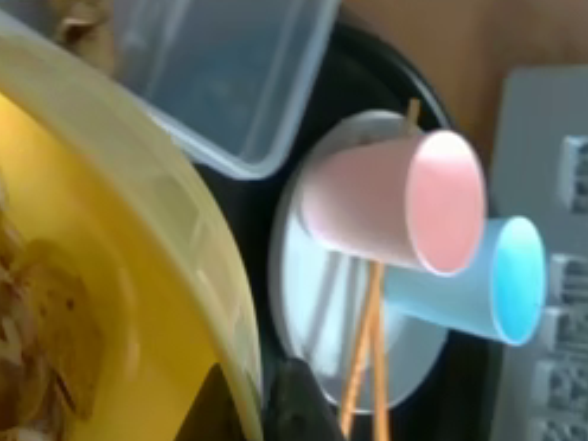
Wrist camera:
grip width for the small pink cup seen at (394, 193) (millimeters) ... 65
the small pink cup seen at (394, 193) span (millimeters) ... 103
